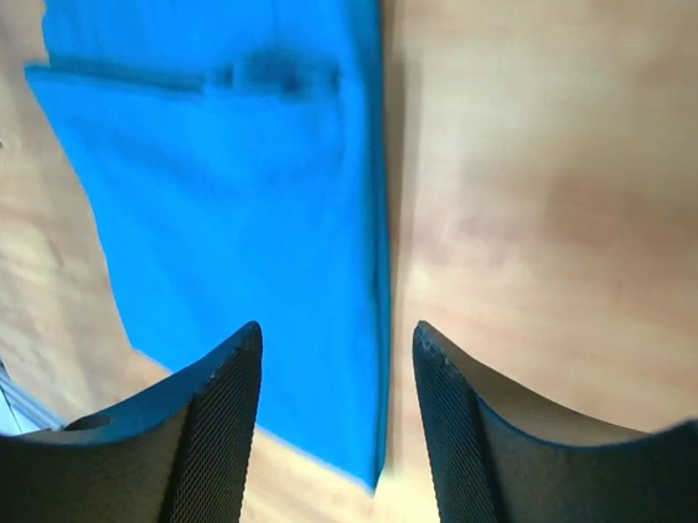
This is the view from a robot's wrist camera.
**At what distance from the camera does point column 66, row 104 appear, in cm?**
27.9

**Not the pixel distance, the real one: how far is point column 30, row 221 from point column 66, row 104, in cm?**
21.0

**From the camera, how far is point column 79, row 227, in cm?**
38.1

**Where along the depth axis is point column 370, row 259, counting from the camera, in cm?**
20.8

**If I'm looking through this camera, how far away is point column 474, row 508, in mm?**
85

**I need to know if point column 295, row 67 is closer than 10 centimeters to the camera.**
no

